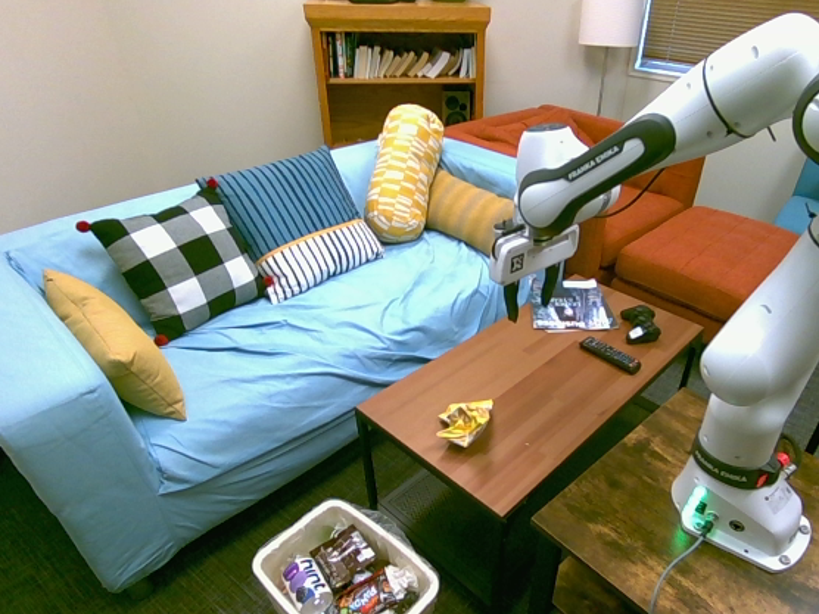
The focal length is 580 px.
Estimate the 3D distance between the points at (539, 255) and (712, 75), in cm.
42.7
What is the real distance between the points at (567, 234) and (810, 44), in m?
0.51
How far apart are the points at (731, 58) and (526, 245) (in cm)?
42.8
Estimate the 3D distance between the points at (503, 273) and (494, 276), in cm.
2.0
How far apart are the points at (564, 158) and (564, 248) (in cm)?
20.8
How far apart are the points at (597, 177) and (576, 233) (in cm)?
30.1
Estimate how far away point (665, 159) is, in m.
0.73
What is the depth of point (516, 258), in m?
1.00
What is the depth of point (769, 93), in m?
0.65
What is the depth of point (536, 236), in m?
0.99
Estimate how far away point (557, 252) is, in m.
1.07
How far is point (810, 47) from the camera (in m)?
0.61
